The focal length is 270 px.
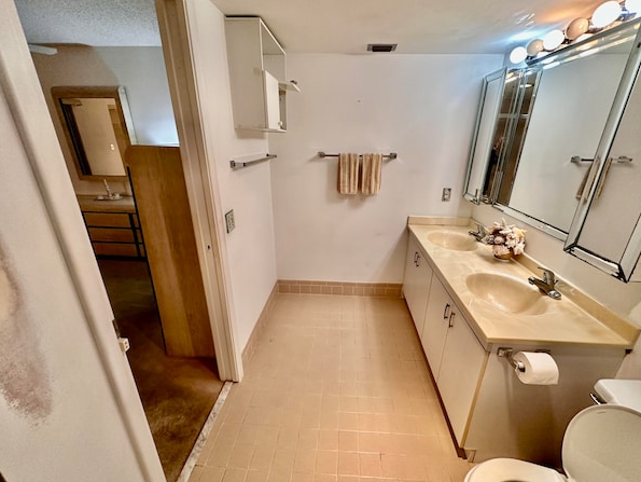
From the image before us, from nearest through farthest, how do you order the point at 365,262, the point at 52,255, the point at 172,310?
the point at 52,255 → the point at 172,310 → the point at 365,262

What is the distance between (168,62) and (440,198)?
225cm

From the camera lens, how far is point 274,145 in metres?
2.45

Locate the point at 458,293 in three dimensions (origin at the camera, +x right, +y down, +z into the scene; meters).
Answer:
(0.75, 0.29, 1.42)

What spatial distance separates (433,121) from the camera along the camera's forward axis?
228 centimetres

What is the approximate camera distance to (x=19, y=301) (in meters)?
0.56

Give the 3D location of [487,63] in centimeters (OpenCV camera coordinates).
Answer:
(134, -142, 210)

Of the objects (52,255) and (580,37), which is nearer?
(52,255)

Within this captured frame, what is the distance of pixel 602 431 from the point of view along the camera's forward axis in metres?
0.89

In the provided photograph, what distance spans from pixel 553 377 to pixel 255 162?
77.8 inches

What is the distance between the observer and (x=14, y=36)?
53cm

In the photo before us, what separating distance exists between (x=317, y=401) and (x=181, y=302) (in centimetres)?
115

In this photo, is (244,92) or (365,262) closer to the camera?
(244,92)

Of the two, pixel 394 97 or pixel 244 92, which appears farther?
pixel 394 97

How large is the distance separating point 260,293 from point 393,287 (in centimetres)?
141

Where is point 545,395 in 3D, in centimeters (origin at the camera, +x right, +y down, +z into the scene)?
(103, 71, 119)

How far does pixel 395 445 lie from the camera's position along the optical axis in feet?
4.87

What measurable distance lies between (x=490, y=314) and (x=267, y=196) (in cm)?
195

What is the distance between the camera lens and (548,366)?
3.36ft

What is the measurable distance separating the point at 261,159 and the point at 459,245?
182 cm

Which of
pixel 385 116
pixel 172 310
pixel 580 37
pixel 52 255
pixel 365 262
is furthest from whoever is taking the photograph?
pixel 365 262

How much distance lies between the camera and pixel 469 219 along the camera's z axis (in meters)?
2.52

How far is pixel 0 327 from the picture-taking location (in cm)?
53
